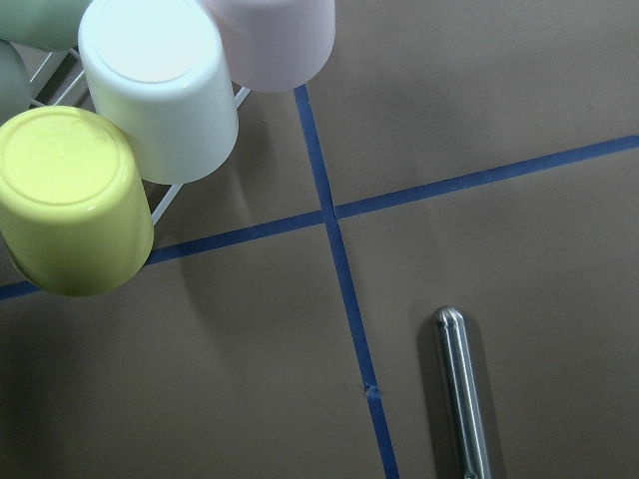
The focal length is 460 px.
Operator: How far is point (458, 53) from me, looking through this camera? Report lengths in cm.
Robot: ~33.8 centimetres
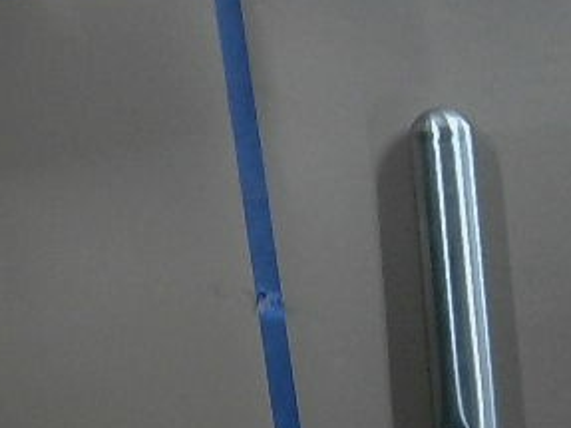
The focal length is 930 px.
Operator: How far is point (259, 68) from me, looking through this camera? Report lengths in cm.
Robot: ~34.5 centimetres
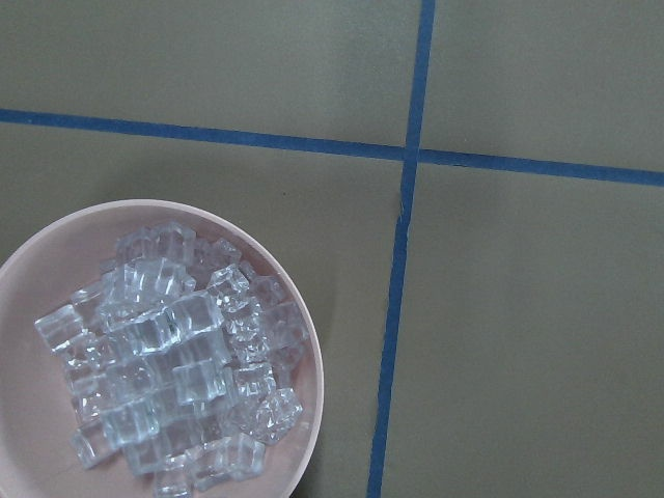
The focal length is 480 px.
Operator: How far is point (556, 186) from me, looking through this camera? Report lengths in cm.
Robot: ~34.5 centimetres
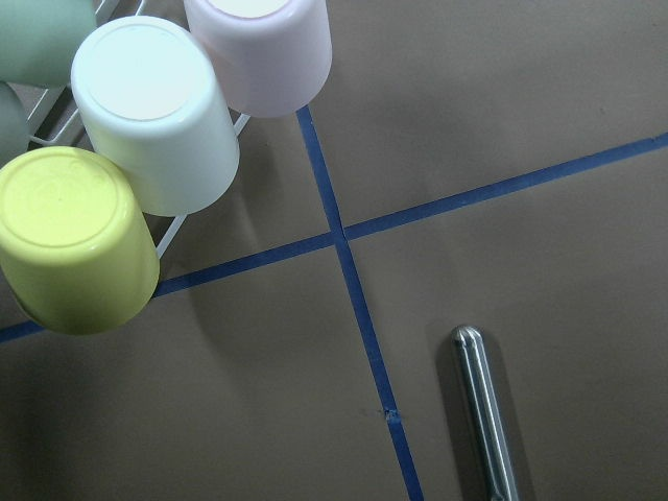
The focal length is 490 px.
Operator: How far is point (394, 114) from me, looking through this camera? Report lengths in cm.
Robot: ~34.6 centimetres
